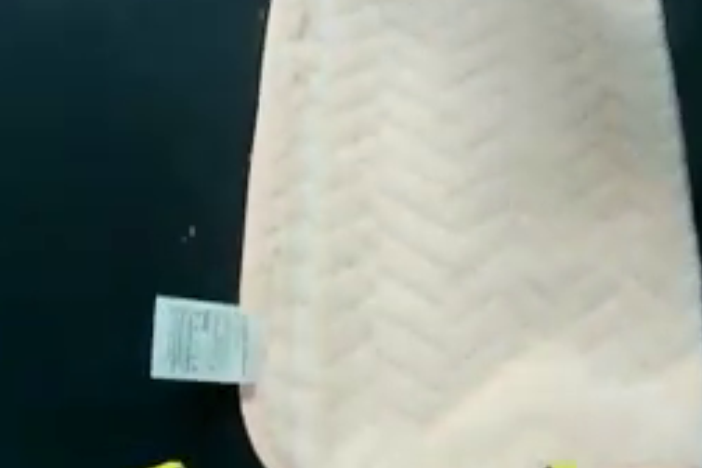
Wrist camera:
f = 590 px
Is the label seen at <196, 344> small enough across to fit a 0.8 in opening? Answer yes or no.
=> no
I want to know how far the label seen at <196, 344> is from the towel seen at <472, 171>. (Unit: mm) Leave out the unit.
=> 132
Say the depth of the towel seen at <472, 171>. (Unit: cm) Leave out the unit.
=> 24
